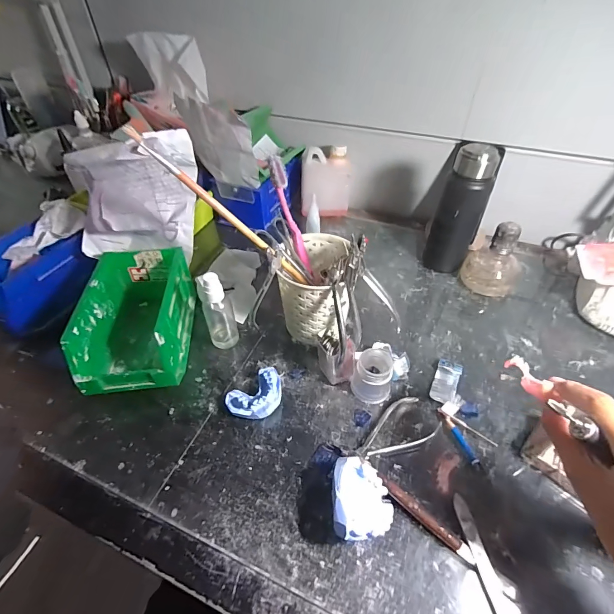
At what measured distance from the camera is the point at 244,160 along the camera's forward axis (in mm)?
523

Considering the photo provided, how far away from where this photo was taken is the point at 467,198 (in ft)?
1.511

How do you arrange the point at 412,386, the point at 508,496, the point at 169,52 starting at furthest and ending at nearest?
the point at 169,52
the point at 412,386
the point at 508,496

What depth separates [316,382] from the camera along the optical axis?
40.0cm

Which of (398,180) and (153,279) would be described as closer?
(153,279)

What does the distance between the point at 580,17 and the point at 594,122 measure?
0.628 feet

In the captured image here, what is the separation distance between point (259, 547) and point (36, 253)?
1.543 ft

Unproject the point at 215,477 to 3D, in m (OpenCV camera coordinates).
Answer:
(-0.089, 0.165, 0.327)

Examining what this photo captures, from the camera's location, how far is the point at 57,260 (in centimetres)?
45.3

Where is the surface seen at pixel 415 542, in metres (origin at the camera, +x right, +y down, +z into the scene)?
(0.094, 0.202, 0.290)

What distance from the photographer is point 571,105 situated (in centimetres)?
68.7

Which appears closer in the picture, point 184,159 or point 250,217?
point 184,159

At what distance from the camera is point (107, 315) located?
0.410 m

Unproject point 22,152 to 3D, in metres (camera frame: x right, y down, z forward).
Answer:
(-0.628, -0.341, 0.746)

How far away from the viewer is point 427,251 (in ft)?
1.774

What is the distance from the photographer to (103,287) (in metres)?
0.408

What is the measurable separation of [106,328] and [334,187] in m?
0.446

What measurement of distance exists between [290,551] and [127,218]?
1.318 ft

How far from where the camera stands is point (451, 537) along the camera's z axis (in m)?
0.284

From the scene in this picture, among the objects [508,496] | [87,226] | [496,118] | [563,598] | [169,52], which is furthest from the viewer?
[496,118]

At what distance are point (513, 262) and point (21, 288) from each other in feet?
2.136

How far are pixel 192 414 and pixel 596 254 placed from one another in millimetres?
556

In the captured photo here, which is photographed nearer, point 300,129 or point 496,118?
point 300,129
